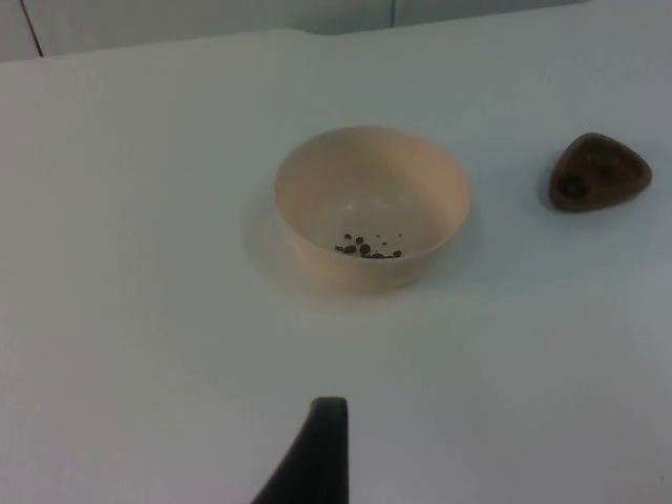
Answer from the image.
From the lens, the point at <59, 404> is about 42.8 centimeters away.
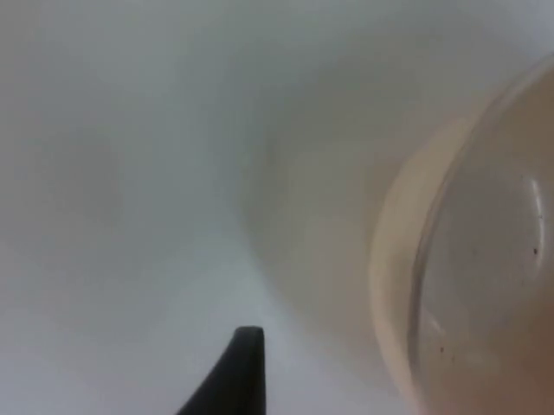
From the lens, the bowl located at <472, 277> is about 21.6 centimeters away.
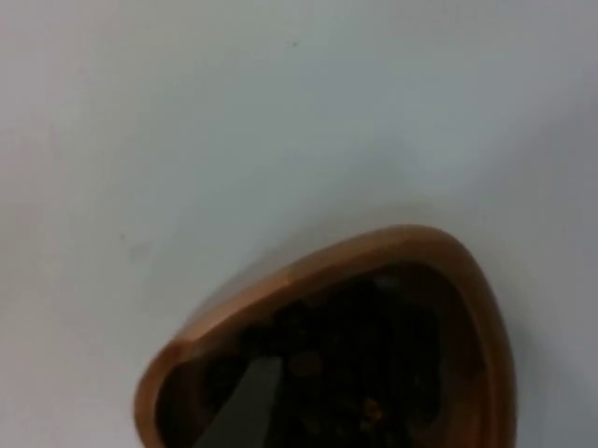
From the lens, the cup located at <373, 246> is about 15.2 centimeters away.
